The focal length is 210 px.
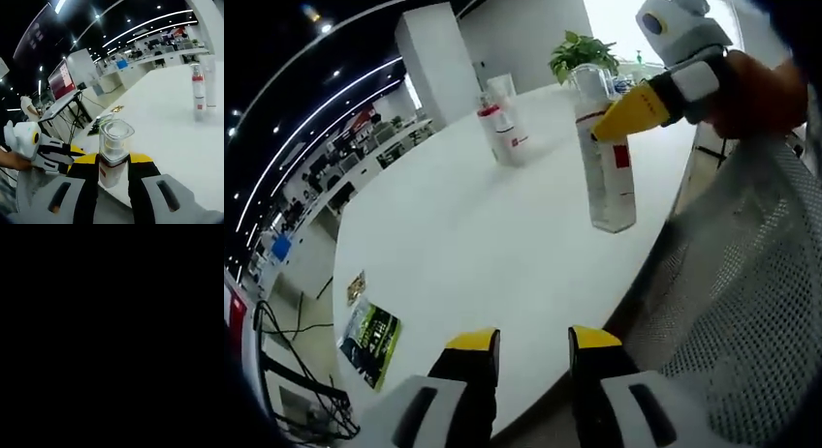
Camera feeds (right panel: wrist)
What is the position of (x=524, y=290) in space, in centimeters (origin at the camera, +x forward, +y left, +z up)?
(20.8, -0.1, -7.0)

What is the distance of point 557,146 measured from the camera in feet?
1.415

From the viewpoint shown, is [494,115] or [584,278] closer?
[584,278]

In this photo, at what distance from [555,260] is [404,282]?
0.226 meters

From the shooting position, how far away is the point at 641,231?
0.216m

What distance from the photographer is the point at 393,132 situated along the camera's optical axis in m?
2.969

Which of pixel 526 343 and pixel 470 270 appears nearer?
pixel 526 343

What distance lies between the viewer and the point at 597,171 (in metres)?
0.124

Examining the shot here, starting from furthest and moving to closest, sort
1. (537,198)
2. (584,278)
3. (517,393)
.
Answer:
(537,198) > (584,278) > (517,393)

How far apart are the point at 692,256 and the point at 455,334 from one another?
0.270 meters

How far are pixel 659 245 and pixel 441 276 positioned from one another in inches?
10.94

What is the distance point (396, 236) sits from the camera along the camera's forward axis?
0.361 meters

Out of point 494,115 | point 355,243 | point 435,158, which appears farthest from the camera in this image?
point 435,158

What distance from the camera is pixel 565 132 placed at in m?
0.477

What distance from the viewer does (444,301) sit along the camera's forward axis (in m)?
0.224

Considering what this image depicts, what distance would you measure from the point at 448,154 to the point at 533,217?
0.474 m

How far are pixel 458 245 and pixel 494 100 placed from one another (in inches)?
11.07

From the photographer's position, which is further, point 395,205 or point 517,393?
point 395,205

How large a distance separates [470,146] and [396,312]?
1.728 feet

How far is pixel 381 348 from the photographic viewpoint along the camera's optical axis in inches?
7.43

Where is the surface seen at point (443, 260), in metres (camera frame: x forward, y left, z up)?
(0.275, 0.114, -0.050)

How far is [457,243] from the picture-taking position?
0.288m

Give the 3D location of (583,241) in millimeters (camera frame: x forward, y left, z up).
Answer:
(232, -70, -20)
